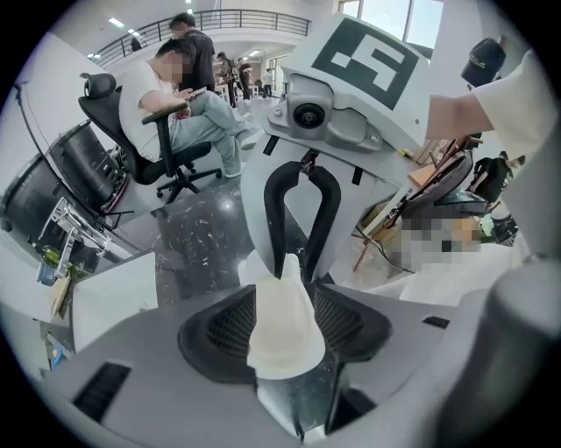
**Question:** Tell which is farther away: pixel (161, 242) or pixel (262, 156).
**Answer:** Pixel (161, 242)

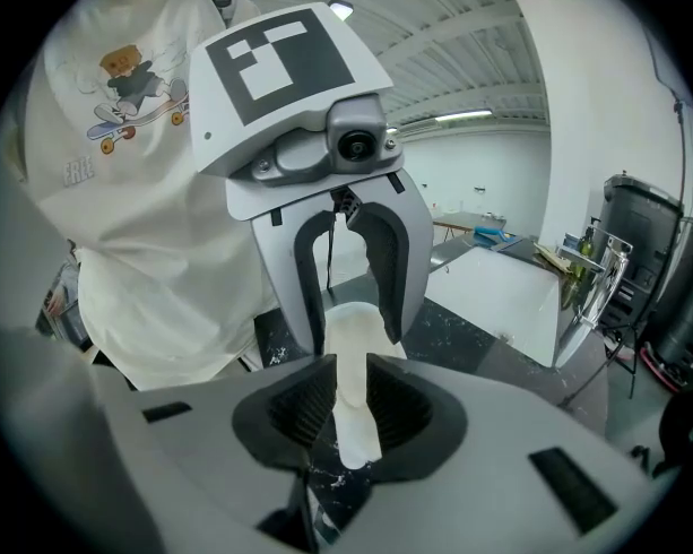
**Question:** Tell which is farther away: pixel (477, 175) or pixel (494, 310).
**Answer:** Pixel (477, 175)

